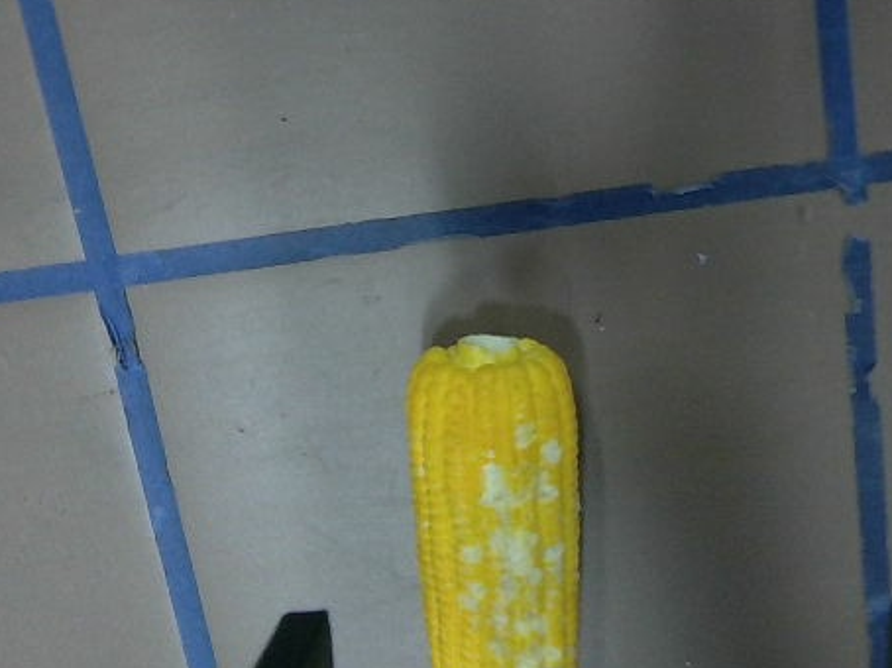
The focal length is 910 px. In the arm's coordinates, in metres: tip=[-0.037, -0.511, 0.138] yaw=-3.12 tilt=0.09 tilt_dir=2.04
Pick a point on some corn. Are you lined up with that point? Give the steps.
Corn: at (494, 429)
Going straight down, the gripper lands at: (563, 432)
Offset right in the picture ~ -0.020 m
Offset up in the picture ~ 0.004 m
Picture right, in the arm's axes = (cos(yaw), sin(yaw)) = (cos(-3.12), sin(-3.12)) = (-1.000, -0.022)
Picture up, in the arm's axes = (-sin(yaw), cos(yaw)) = (0.022, -1.000)
Move = offset right * picture right + offset up * picture up = -0.020 * (-1.000, -0.022) + 0.004 * (0.022, -1.000) = (0.020, -0.004) m
Goal = tip + move = (-0.037, -0.511) + (0.020, -0.004) = (-0.017, -0.515) m
Length of the move = sqrt(0.020**2 + (-0.004)**2) = 0.02040 m
Lined up (within 0.02 m)? 0.02040 >= 0.02, so no
